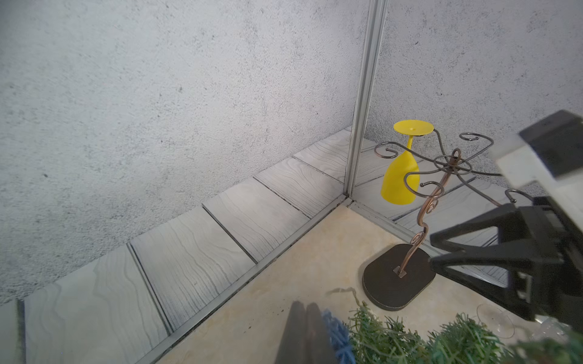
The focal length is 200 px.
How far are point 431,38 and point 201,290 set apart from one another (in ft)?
2.455

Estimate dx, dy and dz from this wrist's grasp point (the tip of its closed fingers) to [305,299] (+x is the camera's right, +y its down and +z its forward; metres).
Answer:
(0.017, 0.189, 0.396)

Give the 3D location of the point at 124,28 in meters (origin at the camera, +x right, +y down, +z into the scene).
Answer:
(-0.199, -0.175, 0.232)

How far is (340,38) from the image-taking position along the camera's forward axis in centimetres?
47.5

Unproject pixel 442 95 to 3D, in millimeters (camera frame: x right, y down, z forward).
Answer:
(351, -225, 497)

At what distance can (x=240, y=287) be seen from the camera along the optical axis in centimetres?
51.0

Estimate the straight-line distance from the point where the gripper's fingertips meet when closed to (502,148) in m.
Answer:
0.165

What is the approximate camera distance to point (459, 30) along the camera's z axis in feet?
1.398

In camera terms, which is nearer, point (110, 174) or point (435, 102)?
point (110, 174)

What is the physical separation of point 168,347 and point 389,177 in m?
0.594

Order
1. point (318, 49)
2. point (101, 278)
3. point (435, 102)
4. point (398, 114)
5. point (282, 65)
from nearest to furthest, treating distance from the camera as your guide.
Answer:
point (101, 278) → point (282, 65) → point (318, 49) → point (435, 102) → point (398, 114)

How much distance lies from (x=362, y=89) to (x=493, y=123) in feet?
1.038

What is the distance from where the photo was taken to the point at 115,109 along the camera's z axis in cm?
25.7

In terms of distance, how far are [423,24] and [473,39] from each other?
10.9 cm

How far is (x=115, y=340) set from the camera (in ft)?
1.149

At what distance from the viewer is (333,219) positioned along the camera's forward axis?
0.677 metres

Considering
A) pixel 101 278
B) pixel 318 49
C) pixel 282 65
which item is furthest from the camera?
pixel 318 49

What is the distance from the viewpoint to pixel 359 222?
2.193 ft

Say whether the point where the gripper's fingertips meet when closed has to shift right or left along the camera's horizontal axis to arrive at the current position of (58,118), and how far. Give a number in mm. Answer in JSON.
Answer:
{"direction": "left", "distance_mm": 268}

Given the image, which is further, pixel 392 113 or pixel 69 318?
pixel 392 113

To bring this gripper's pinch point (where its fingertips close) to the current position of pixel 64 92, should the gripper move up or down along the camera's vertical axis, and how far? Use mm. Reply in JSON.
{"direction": "up", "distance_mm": 154}

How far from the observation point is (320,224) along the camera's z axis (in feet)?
2.181

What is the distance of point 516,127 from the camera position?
43.5 cm

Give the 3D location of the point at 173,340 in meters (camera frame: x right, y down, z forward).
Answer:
(-0.264, 0.289, 0.426)

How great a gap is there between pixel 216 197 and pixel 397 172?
0.407 metres

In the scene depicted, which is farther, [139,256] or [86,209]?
[139,256]

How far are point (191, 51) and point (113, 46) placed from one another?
0.086 meters
